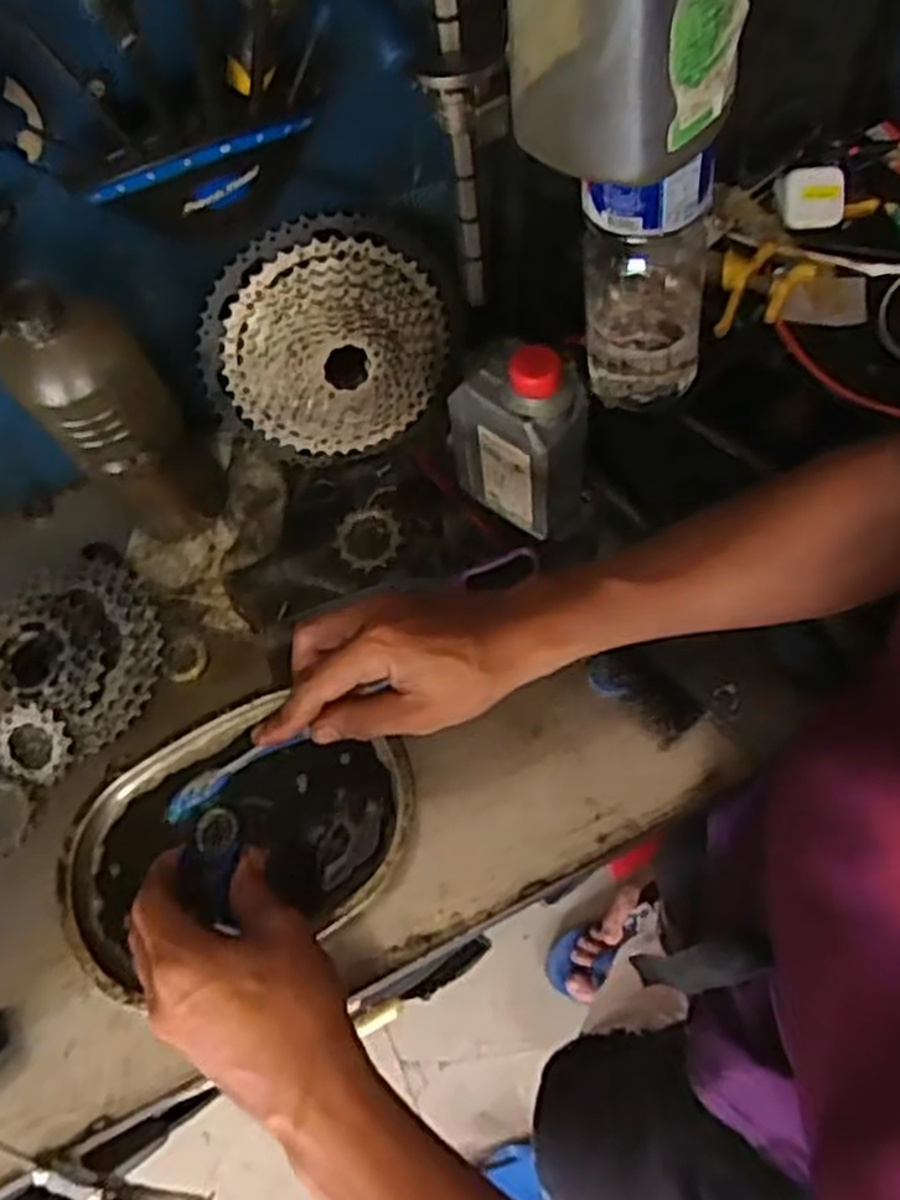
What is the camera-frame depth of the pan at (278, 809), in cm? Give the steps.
Edge pixels: (60, 899), (411, 774)
Actual size parallel to the image plane ≈ 24.1 cm
Size in the image = √((411 − 60)² + (899 − 774)²) = 373 px
Focal length ≈ 890 px
Depth = focal length × actual size / size in the image = 890 × 24.1 / 373 = 57.5 cm
